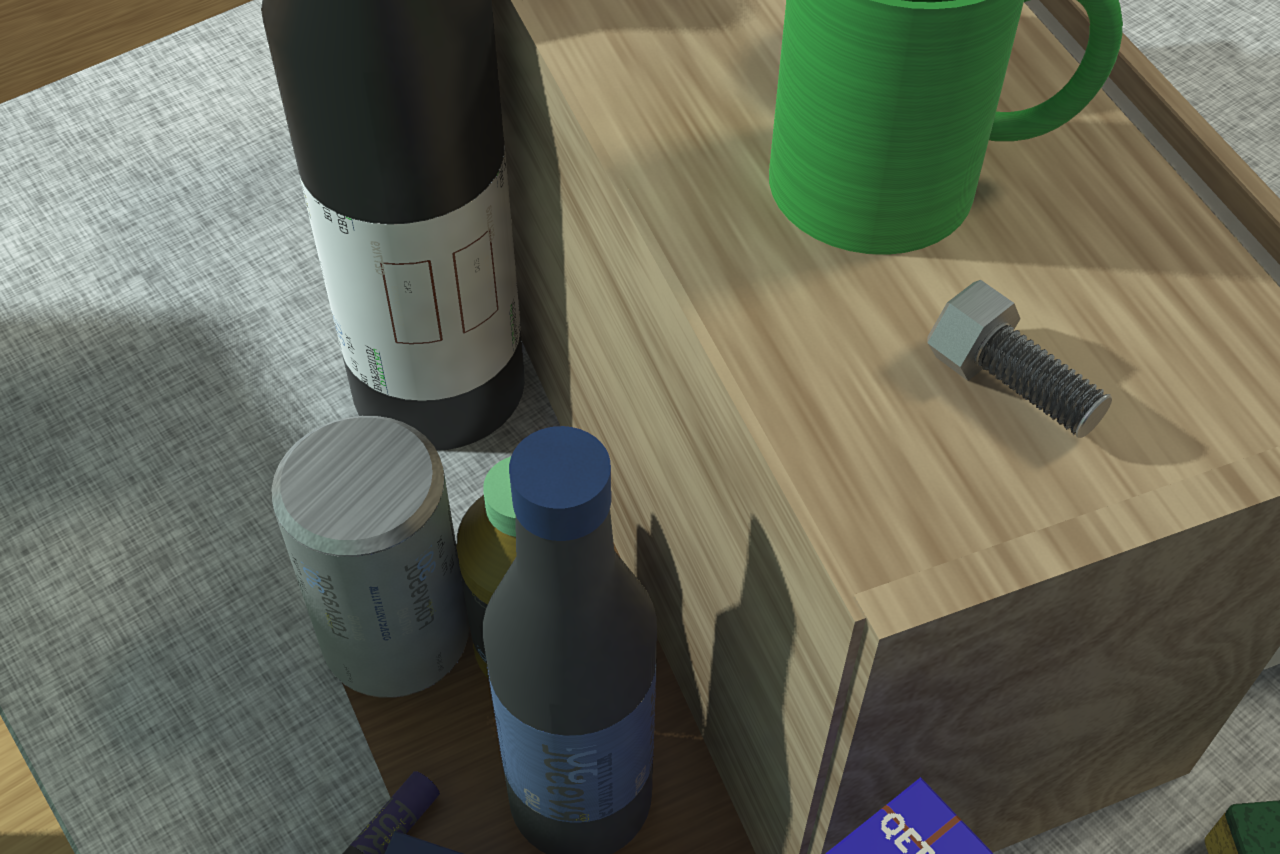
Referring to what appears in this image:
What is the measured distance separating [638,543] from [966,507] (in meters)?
0.24

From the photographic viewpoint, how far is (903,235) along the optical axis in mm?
480

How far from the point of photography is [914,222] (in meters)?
0.48

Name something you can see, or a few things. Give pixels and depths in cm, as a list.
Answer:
- bolt (1012, 358): 43.6 cm

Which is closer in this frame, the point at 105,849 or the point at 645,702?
the point at 645,702

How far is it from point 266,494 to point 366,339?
100 millimetres

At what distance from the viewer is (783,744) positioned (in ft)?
1.67

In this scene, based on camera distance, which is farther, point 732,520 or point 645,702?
point 645,702

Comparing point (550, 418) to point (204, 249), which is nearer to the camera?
point (550, 418)

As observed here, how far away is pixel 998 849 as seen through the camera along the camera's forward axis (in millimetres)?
600

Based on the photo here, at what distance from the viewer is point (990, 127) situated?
0.47 meters

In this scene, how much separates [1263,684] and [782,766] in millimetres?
259

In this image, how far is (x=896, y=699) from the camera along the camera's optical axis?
1.425 feet

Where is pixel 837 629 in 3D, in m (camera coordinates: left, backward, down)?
(-0.056, -0.417, 0.057)

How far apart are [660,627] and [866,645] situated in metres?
0.25

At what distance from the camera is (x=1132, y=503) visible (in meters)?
0.42

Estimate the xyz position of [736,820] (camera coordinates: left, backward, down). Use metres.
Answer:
(-0.040, -0.608, 0.163)

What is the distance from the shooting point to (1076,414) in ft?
1.39
